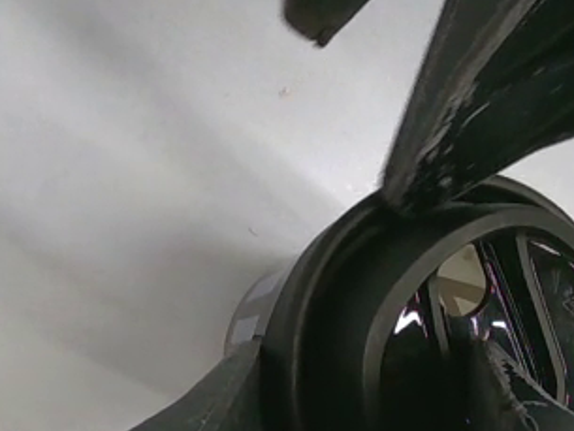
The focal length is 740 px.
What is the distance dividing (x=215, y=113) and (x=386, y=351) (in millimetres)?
133

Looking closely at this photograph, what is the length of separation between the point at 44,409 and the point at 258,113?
4.54 inches

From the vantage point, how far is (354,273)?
14.7cm

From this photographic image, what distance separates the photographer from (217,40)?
25.4 centimetres

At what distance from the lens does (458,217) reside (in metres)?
0.15

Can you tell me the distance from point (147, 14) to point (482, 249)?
0.485 feet

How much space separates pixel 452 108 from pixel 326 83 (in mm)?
141

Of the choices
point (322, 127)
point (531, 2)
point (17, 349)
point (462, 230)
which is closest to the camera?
point (531, 2)

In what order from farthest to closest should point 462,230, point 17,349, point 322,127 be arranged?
point 322,127 → point 17,349 → point 462,230

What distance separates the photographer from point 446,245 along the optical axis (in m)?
0.14

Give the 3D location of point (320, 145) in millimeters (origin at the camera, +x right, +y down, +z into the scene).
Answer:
(12, -24, 260)

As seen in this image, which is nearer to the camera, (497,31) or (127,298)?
(497,31)

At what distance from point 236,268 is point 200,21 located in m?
0.08

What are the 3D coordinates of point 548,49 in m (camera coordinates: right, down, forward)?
(0.045, -0.028, 0.124)

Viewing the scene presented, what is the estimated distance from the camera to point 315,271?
0.15m

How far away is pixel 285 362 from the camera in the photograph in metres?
0.14

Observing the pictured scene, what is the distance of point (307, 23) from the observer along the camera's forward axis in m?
0.18

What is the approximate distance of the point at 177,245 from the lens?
0.24m

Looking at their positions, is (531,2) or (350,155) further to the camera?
(350,155)

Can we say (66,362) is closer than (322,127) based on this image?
Yes

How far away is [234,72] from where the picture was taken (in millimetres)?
254

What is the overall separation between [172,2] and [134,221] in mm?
73

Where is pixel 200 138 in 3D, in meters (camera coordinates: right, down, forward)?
(-0.028, -0.025, 0.248)
